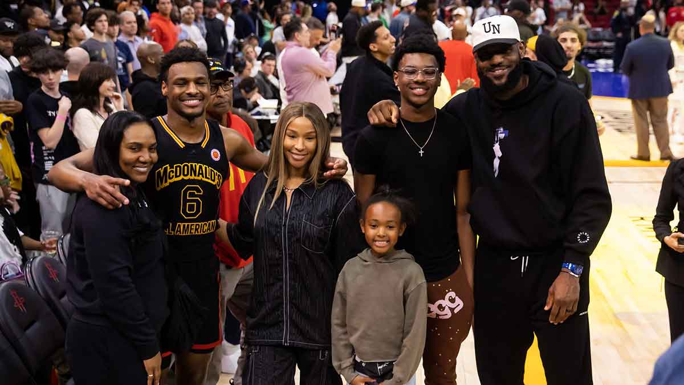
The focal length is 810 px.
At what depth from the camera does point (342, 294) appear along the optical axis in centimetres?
307

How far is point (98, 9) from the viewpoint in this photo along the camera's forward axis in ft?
29.2

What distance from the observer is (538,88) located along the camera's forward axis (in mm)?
2988

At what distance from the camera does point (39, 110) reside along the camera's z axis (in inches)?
236

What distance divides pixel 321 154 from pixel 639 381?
2551 mm

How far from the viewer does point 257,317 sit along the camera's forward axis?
3.14 metres

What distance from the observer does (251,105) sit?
31.9 feet

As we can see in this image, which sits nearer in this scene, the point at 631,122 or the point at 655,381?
the point at 655,381

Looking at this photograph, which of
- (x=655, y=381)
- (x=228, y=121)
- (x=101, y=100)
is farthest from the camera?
(x=101, y=100)

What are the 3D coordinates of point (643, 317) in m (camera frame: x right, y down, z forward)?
(2.04, 0.85, 5.45)

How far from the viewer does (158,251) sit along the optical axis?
9.99 ft

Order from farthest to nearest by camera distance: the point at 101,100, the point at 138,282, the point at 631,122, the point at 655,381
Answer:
the point at 631,122
the point at 101,100
the point at 138,282
the point at 655,381

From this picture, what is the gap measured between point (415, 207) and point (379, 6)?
12.3m

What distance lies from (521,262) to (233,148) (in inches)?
52.4

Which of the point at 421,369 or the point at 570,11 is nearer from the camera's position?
the point at 421,369

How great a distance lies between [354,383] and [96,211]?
1.15m

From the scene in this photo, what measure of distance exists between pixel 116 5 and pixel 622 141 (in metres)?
7.78

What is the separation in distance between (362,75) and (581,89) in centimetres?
260

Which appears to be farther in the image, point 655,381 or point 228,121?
point 228,121

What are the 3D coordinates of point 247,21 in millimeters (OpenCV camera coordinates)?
(-1940, -3505, 16578)

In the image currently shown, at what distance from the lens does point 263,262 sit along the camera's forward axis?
312 centimetres

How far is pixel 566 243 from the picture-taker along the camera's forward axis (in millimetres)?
2963

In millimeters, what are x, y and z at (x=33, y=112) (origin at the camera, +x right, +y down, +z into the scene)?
(-2296, -599, 6008)
